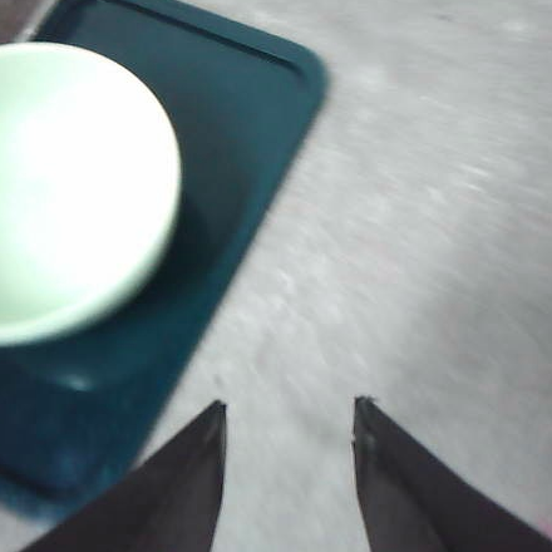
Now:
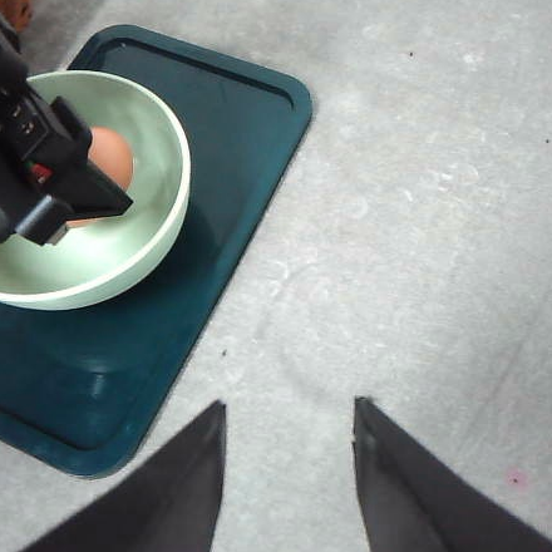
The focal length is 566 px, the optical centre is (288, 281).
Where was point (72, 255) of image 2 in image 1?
[41, 262]
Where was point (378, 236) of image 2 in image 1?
[398, 243]
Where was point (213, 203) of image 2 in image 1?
[207, 200]
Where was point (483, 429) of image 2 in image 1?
[515, 479]
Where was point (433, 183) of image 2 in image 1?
[464, 180]
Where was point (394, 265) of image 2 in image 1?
[417, 279]
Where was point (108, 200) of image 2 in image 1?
moved
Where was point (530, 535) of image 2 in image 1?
on the gripper
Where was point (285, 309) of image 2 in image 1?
[289, 330]
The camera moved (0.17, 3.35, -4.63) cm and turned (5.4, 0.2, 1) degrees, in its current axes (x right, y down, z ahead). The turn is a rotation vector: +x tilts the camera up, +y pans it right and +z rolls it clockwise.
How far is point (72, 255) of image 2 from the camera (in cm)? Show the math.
Match in image 1: (41, 262)
Lens distortion: small
With the camera's turn undone = (41, 262) rotated by (-5.4, -0.2, -1) degrees = (38, 320)
Shift in y = 320 − 255 = 65 px
Pixels from centre = 320 − 281 = 39 px
Depth = (focal length × move down − pixels from centre × move ahead) ÷ shift = (566 × 3.35 − 39 × (-4.63)) ÷ 65 = (1896.1 − (-180.57)) ÷ 65 = 2076.67 ÷ 65 = 31.9 cm
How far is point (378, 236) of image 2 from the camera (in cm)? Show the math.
Match in image 1: (398, 243)
Lens distortion: small
With the camera's turn undone = (398, 243) rotated by (-5.4, -0.2, -1) degrees = (396, 295)
Shift in y = 295 − 236 = 59 px
Pixels from centre = 295 − 281 = 14 px
Depth = (focal length × move down − pixels from centre × move ahead) ÷ shift = (566 × 3.35 − 14 × (-4.63)) ÷ 59 = (1896.1 − (-64.82)) ÷ 59 = 1960.92 ÷ 59 = 33.2 cm
